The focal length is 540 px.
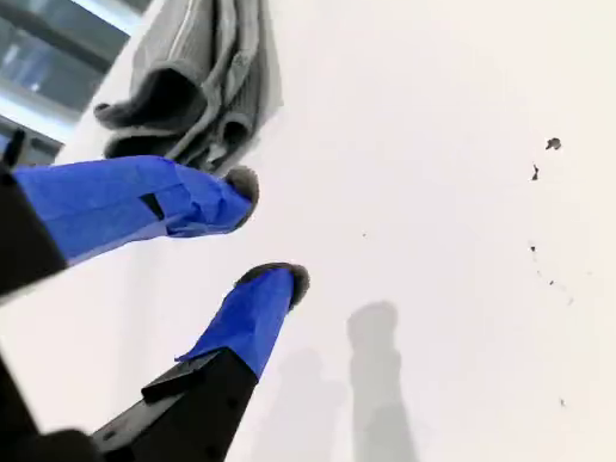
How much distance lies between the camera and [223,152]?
11.71 inches

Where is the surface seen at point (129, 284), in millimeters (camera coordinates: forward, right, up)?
(338, -110, -33)

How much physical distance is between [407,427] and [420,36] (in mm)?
140

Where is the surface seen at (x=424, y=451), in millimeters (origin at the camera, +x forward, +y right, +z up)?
(138, 30, -56)

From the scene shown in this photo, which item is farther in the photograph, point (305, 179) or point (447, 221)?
point (305, 179)

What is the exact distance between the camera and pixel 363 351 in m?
0.17

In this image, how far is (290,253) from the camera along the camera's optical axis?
0.22 meters

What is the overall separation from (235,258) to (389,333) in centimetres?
10.6

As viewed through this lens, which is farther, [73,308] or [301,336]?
[73,308]

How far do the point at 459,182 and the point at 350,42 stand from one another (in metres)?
0.11

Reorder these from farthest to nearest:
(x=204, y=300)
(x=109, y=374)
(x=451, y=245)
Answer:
(x=109, y=374), (x=204, y=300), (x=451, y=245)

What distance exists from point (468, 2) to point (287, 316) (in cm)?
13.1

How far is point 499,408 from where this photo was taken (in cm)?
12.6

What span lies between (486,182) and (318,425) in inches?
3.58

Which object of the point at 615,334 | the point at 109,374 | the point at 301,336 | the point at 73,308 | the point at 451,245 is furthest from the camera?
the point at 73,308

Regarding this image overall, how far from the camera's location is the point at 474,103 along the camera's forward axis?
0.549 ft

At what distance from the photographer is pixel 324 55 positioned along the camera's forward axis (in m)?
0.26

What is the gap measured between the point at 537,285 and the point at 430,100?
81mm

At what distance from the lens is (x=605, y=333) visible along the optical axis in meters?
0.11

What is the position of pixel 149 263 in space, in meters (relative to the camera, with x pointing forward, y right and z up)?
(0.324, -0.094, -0.019)

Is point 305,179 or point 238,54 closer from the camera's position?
point 305,179

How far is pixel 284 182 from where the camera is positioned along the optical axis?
24.0 centimetres

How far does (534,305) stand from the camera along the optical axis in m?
0.13
